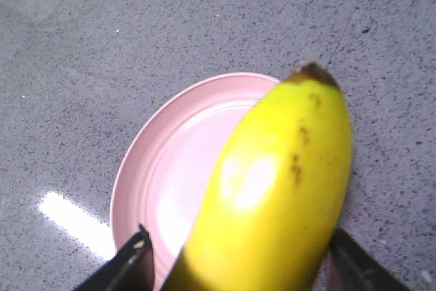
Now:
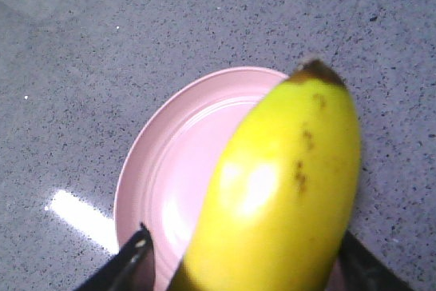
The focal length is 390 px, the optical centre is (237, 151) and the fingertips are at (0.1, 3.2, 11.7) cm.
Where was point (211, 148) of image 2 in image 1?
[207, 150]
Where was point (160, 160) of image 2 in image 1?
[157, 161]
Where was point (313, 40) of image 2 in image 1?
[308, 49]
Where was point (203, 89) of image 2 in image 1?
[200, 92]
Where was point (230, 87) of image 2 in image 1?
[227, 92]
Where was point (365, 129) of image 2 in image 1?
[355, 135]
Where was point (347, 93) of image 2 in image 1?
[341, 95]
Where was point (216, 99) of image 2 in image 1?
[213, 103]
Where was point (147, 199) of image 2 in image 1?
[143, 198]
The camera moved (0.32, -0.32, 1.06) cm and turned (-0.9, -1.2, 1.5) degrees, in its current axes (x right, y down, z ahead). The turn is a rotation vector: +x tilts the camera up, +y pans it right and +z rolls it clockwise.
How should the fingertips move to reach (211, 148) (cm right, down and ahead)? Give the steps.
Same point in image 1: (207, 150)
Lens distortion: small
With the camera's turn undone = (207, 150) rotated by (0.9, 1.2, -1.5) degrees = (215, 145)
Disparity in x = 215 - 211 = 4 px, too small to triangulate
Estimated depth: about 33.9 cm
Right of the camera = (x - centre x) * depth / focal length = (211 - 237) * 33.9 / 390 = -2.3 cm
Down from the camera = (y - centre y) * depth / focal length = (148 - 151) * 33.9 / 390 = -0.3 cm
Offset = (right, down, depth) - fingertips = (-2.3, -0.3, 33.9) - (0.1, 3.2, 11.7) = (-2.4, -3.5, 22.2) cm
Is that point where the fingertips would close? no
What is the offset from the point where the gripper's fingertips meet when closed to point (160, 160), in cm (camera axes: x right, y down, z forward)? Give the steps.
Same point in image 1: (157, 161)
Lens distortion: small
With the camera's turn undone = (157, 161) rotated by (0.9, 1.2, -1.5) degrees = (166, 157)
Disparity in x = 166 - 160 = 6 px, too small to triangulate
Estimated depth: about 36.1 cm
Right of the camera = (x - centre x) * depth / focal length = (160 - 237) * 36.1 / 390 = -7.1 cm
Down from the camera = (y - centre y) * depth / focal length = (160 - 151) * 36.1 / 390 = 0.8 cm
Offset = (right, down, depth) - fingertips = (-7.1, 0.8, 36.1) - (0.1, 3.2, 11.7) = (-7.2, -2.4, 24.4) cm
Is that point where the fingertips would close? no
